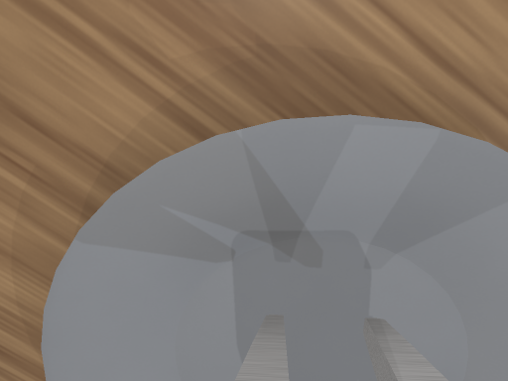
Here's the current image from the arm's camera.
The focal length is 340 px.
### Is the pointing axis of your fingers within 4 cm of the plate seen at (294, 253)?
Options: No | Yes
Yes

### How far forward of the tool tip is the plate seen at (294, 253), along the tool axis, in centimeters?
1.6 cm.

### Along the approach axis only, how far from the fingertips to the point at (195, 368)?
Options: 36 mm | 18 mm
18 mm

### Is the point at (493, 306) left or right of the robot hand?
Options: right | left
right

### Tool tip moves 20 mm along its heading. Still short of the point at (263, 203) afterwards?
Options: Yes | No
No

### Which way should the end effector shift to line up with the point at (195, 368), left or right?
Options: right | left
left

